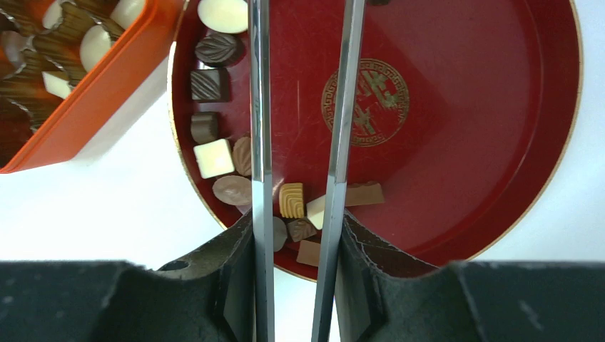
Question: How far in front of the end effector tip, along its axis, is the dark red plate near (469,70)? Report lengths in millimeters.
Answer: roughly 133 mm

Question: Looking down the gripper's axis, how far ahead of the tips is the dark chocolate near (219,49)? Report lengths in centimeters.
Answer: roughly 13.6 cm

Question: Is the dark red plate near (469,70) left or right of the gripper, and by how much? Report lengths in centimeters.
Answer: right 13.5 cm

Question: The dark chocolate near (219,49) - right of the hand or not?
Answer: no

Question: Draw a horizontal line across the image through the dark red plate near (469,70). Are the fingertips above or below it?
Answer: below

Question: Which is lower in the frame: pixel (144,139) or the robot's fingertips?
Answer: the robot's fingertips

